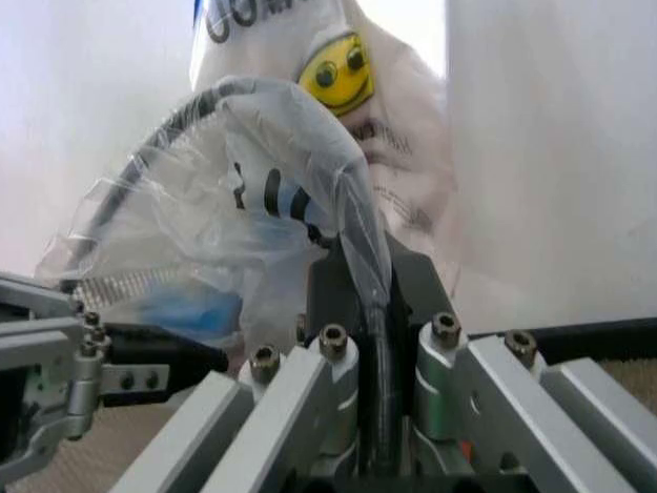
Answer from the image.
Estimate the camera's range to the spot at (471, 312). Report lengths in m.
Around 0.484 metres
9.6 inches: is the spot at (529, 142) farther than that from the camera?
Yes
